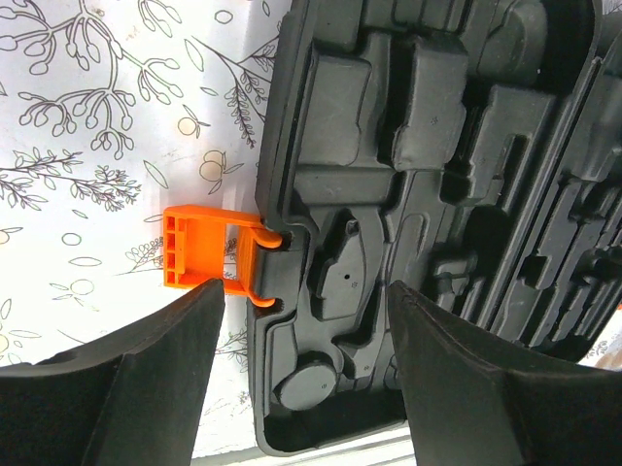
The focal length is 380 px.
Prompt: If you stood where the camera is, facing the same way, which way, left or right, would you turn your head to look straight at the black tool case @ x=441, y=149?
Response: Right.

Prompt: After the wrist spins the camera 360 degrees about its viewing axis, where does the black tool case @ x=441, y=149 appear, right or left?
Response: Right.

